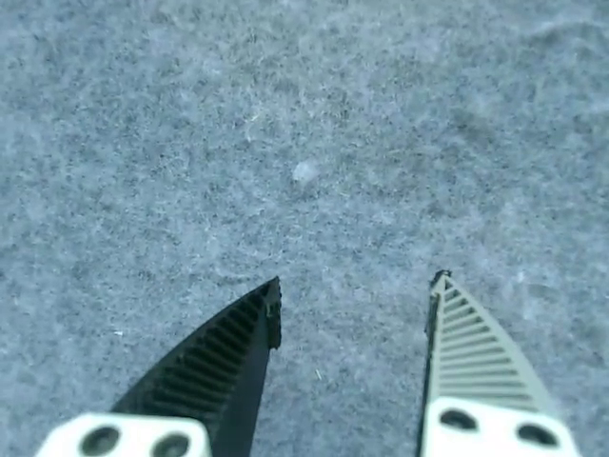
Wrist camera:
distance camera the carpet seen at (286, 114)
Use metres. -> 0.138
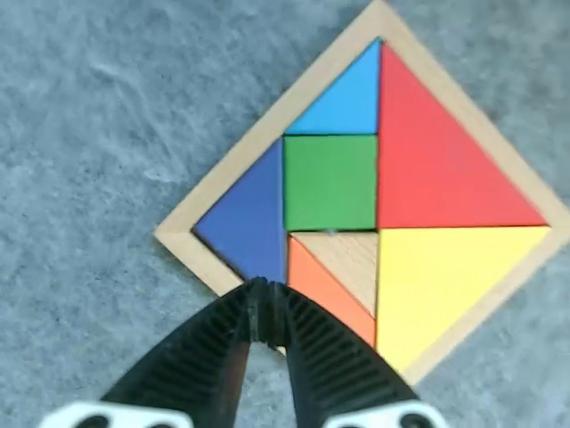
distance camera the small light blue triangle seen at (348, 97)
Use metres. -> 0.148
